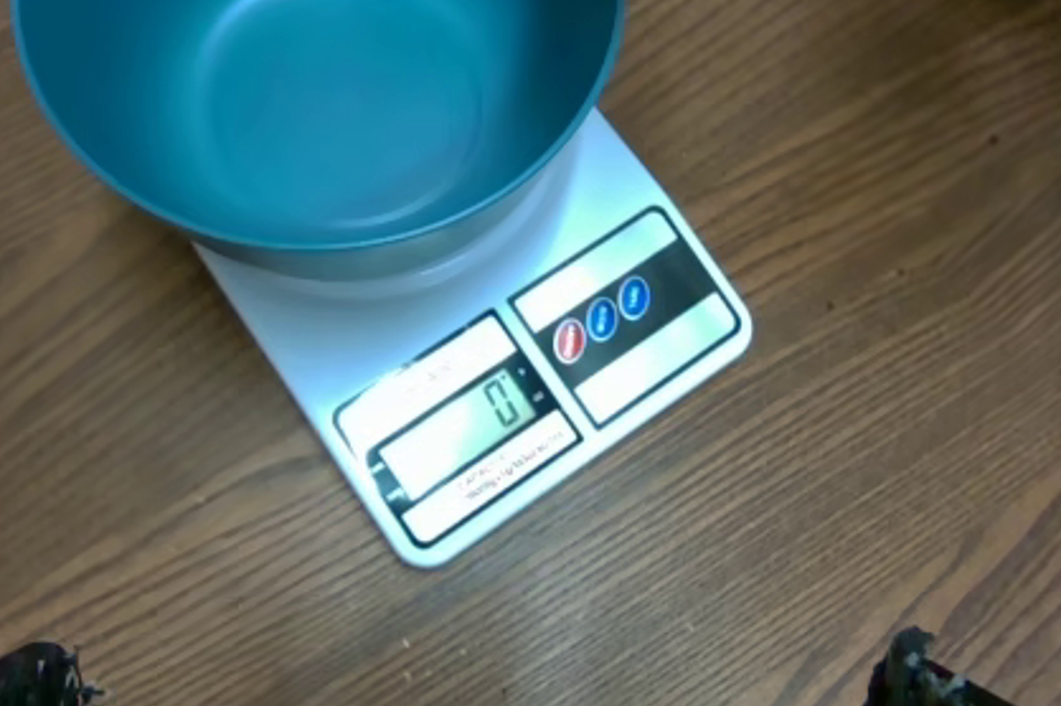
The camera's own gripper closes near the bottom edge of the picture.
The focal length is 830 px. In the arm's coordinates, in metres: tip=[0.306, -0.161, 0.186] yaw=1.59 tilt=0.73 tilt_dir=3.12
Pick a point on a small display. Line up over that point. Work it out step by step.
Small display: pixel (486, 412)
Going straight down, the gripper lands at: (459, 654)
Offset right in the image ≈ 0.008 m
Offset up in the image ≈ 0.080 m
Image right, in the arm's axes = (cos(yaw), sin(yaw)) = (cos(1.59), sin(1.59)) = (-0.019, 1.000)
Image up, in the arm's axes = (-sin(yaw), cos(yaw)) = (-1.000, -0.019)
Move = offset right * image right + offset up * image up = 0.008 * (-0.019, 1.000) + 0.080 * (-1.000, -0.019) = (-0.080, 0.006) m
Target = tip + move = (0.306, -0.161) + (-0.080, 0.006) = (0.226, -0.155) m
Distance to move = sqrt((-0.080)^2 + 0.006^2) = 0.080 m
Already lined up (within 0.02 m)? 0.080 >= 0.02, so no
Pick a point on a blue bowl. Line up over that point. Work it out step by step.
Blue bowl: pixel (316, 95)
Going straight down, the gripper lands at: (459, 654)
Offset right in the image ≈ -0.053 m
Offset up in the image ≈ 0.185 m
Image right, in the arm's axes = (cos(yaw), sin(yaw)) = (cos(1.59), sin(1.59)) = (-0.019, 1.000)
Image up, in the arm's axes = (-sin(yaw), cos(yaw)) = (-1.000, -0.019)
Move = offset right * image right + offset up * image up = -0.053 * (-0.019, 1.000) + 0.185 * (-1.000, -0.019) = (-0.184, -0.057) m
Target = tip + move = (0.306, -0.161) + (-0.184, -0.057) = (0.122, -0.218) m
Distance to move = sqrt((-0.184)^2 + (-0.057)^2) = 0.193 m
Already lined up (within 0.02 m)? 0.193 >= 0.02, so no
